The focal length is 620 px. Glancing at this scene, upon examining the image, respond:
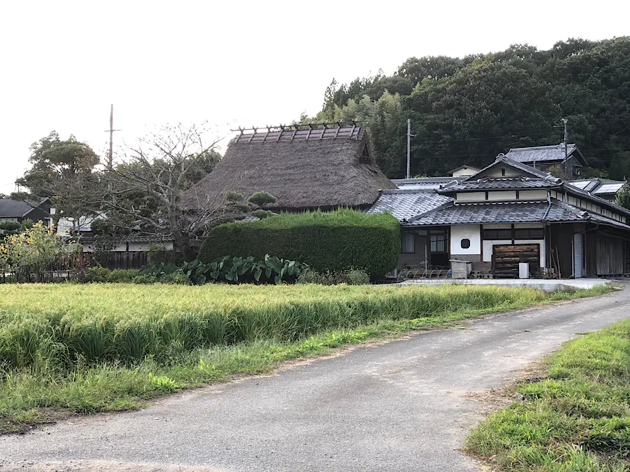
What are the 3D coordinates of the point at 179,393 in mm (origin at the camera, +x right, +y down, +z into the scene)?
(-1266, 1479, 5781)

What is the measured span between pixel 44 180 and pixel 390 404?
87.5 feet

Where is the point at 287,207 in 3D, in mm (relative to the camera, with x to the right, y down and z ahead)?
(-1188, -1243, 26750)

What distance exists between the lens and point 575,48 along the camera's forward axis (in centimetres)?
5284

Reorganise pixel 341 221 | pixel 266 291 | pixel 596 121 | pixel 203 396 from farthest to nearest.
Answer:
1. pixel 596 121
2. pixel 341 221
3. pixel 266 291
4. pixel 203 396

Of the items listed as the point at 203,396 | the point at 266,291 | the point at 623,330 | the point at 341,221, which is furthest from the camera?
the point at 341,221

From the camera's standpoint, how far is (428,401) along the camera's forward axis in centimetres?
540

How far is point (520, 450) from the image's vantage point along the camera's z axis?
3869 millimetres

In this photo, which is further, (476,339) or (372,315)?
(372,315)

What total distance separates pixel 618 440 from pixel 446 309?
8506 millimetres

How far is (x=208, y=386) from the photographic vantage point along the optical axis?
6078 millimetres

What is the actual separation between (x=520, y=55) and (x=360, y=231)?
41.3 metres

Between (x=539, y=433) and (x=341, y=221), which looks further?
(x=341, y=221)

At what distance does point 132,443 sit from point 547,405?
3125mm

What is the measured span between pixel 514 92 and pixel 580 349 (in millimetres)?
41589

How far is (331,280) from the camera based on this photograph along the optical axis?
18.9 meters

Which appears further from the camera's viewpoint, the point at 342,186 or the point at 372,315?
the point at 342,186

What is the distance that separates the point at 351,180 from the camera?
26.8 metres

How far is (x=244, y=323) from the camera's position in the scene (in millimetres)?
8547

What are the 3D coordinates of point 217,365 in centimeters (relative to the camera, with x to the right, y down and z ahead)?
(-106, 142, 672)

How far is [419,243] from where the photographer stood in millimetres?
25328

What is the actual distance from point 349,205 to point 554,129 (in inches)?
1070

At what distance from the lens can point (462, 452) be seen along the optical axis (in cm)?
406
